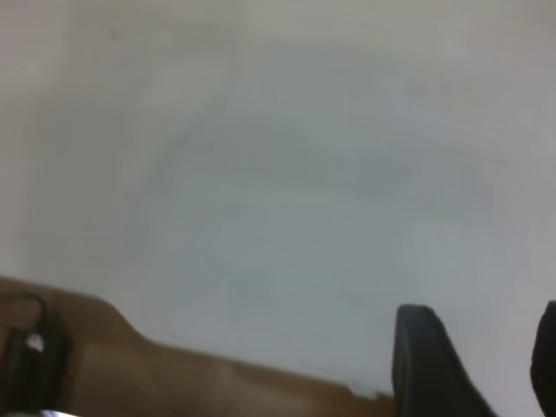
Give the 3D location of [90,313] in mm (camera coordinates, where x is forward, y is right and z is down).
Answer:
(425, -146, 80)

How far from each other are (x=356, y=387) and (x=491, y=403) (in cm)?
10.0

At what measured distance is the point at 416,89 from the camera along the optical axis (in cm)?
48.2

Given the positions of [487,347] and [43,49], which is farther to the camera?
[43,49]

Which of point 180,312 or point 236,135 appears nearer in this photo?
point 180,312

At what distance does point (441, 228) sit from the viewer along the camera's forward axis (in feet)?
1.442

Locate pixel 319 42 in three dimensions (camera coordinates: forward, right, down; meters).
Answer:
(0.502, 0.043, -0.162)

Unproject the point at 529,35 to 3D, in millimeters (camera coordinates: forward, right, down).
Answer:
(498, 239, -166)

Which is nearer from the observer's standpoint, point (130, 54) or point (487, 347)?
point (487, 347)

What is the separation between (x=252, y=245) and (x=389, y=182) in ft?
0.426

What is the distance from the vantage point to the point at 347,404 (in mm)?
402

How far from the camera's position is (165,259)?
0.437 m

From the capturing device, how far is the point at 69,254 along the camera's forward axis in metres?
0.440

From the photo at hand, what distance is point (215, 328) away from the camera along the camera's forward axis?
1.369 feet

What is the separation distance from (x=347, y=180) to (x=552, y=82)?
0.209 meters

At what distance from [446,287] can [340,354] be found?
0.329 feet

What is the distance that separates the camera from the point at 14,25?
519 mm

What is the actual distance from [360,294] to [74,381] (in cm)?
23.3

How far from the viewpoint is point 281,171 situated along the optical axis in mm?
460

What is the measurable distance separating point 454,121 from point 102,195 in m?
0.315

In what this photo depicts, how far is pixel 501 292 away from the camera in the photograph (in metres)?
0.422
